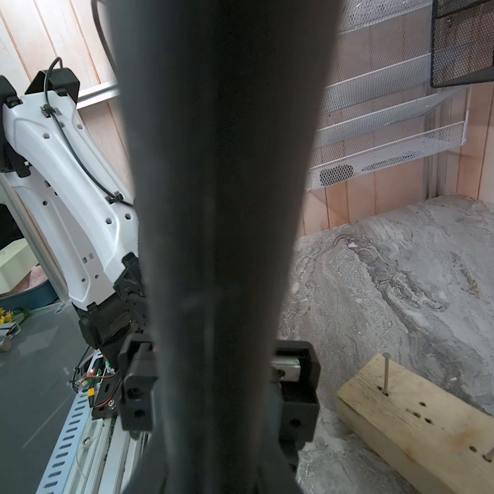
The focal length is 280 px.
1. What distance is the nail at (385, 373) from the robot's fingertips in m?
0.274 meters
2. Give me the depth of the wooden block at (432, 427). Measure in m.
0.258 meters
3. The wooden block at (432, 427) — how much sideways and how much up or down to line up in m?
right by 0.205 meters and down by 0.171 meters
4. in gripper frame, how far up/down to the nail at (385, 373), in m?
down by 0.153 meters
